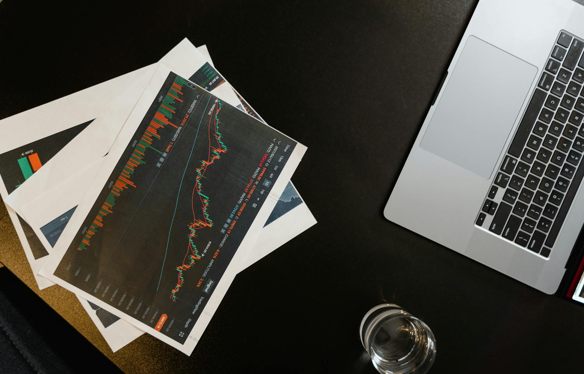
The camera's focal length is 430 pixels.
Need depth of the black keyboard key located at <527, 123> from the camera. Reply in plain English.
Answer:
The camera is 0.548 m from the black keyboard key located at <527, 123>.
what depth is the white paper sheet located at <73, 195> at
Reply in plain English.
Answer:
About 0.548 m.
What's the range from the camera to the bar graph printout located at <176, 210>? Reply in plain English.
Answer:
I'd estimate 0.553 m.
depth of the spot at pixel <437, 298>
Reply in plain English.
Answer:
That's 0.580 m.
1.2 m — is the spot at pixel <26, 122> closer than that to the camera? Write 1 for yes and 0 for no.
Answer:
1
